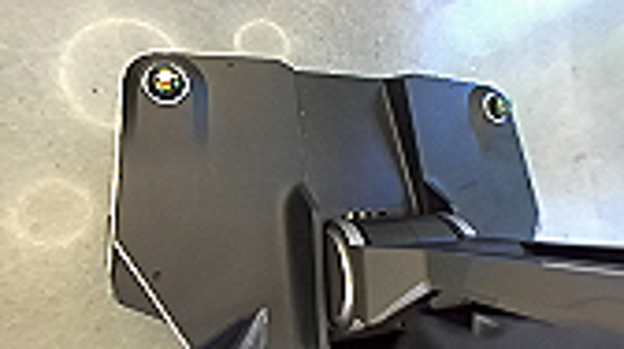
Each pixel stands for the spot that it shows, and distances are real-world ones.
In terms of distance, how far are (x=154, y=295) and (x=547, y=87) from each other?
4.115 feet

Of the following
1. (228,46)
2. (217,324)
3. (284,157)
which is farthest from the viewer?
(228,46)

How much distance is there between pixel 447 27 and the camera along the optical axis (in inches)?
38.99

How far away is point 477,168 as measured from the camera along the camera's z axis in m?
0.560

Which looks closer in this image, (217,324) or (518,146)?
(217,324)

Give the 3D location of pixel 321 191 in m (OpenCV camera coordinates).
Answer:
(0.014, 0.024, 0.487)

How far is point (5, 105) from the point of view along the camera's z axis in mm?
633

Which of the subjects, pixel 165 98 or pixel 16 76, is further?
pixel 16 76

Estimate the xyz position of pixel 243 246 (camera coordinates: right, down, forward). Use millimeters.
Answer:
(-82, 87, 403)

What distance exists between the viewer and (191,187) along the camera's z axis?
1.335 feet

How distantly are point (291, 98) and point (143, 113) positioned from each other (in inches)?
7.52

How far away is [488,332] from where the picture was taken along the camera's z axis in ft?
0.451

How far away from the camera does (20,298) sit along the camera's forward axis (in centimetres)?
60.4

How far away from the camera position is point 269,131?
451 millimetres

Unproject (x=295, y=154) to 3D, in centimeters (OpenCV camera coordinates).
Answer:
(-2.2, -2.8, 45.2)

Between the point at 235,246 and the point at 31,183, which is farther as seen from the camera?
the point at 31,183

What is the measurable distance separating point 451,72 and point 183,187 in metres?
0.860

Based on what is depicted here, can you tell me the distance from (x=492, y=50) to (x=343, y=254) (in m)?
0.970

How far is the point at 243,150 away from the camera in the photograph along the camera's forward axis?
0.434 m

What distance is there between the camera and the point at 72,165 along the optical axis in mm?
654

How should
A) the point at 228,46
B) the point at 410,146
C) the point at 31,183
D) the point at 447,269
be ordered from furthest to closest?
the point at 228,46
the point at 31,183
the point at 410,146
the point at 447,269

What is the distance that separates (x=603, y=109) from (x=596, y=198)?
0.320 metres

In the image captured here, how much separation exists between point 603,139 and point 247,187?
1.301 meters
